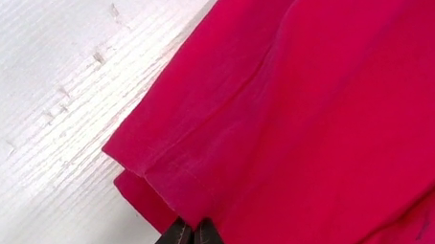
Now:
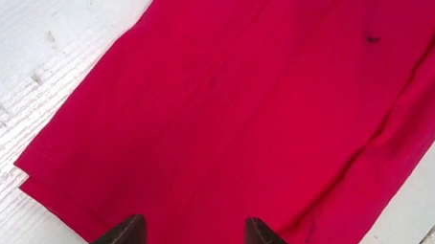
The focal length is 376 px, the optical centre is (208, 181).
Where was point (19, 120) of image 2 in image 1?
[81, 103]
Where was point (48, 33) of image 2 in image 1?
[111, 6]
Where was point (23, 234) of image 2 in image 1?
[84, 227]
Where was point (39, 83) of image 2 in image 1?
[102, 63]
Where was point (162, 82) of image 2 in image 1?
[237, 60]
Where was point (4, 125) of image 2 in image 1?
[65, 110]
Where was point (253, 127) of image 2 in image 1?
[341, 113]
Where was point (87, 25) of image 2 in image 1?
out of view
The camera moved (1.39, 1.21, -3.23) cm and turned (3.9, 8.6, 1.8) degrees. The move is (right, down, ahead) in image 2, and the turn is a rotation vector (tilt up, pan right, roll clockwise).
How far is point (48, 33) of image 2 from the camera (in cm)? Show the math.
In image 1: (111, 6)
Lens distortion: small
Corrected for the turn = (111, 6) rotated by (-3.9, -8.6, -1.8) degrees = (46, 32)
Shift in x = 46 − 48 = -2 px, too small to triangulate
Depth by eye ≈ 25.2 cm
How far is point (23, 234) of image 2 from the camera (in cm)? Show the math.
In image 1: (84, 227)
Lens distortion: small
Corrected for the turn = (84, 227) rotated by (-3.9, -8.6, -1.8) degrees = (18, 262)
Shift in y = 262 − 234 = 28 px
Pixels from centre = 262 − 181 = 81 px
Depth = (focal length × move down − pixels from centre × move ahead) ÷ shift = (376 × 1.21 − 81 × (-3.23)) ÷ 28 = (454.96 − (-261.63)) ÷ 28 = 716.59 ÷ 28 = 25.6 cm
